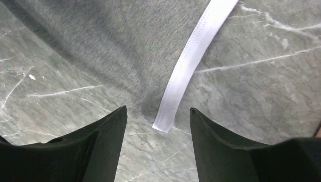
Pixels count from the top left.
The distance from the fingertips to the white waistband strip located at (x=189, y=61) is 60mm.
